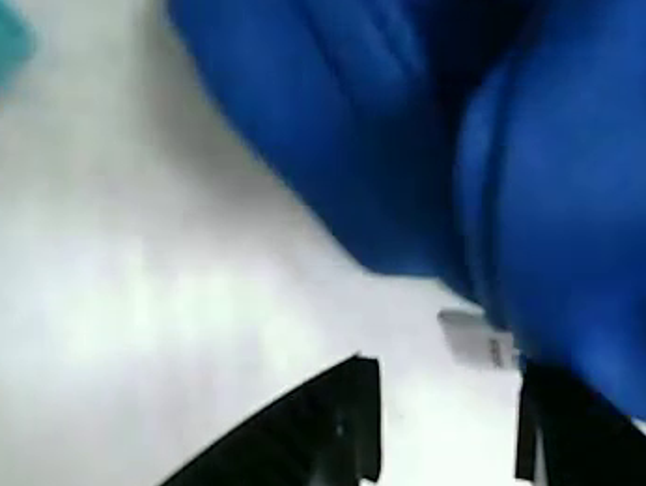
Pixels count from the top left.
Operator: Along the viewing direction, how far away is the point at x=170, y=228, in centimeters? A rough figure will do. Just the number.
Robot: 14
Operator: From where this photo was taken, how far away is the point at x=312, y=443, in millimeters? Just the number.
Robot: 111
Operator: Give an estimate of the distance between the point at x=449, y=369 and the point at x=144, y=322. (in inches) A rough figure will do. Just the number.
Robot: 2
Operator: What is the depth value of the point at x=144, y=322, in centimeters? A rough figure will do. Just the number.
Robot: 15
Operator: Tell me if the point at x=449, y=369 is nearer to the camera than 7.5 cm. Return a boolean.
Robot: false
